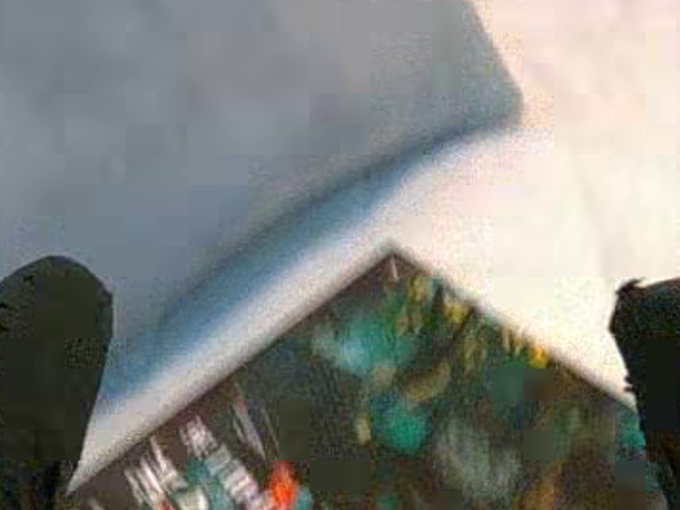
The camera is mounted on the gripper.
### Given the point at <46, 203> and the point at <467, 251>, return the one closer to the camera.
The point at <46, 203>, I think.

